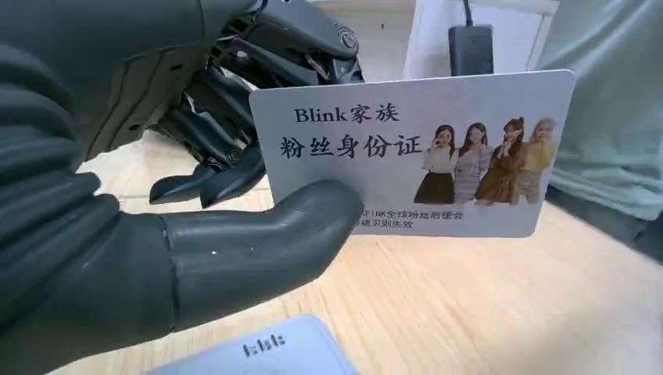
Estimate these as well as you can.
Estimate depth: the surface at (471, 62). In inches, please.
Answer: Roughly 14.1 inches.
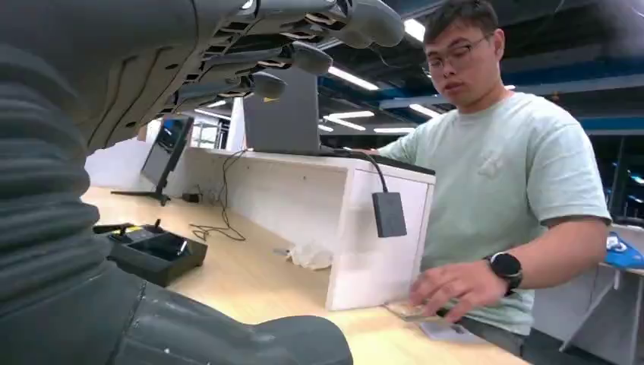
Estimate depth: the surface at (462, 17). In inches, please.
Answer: Roughly 26.9 inches.
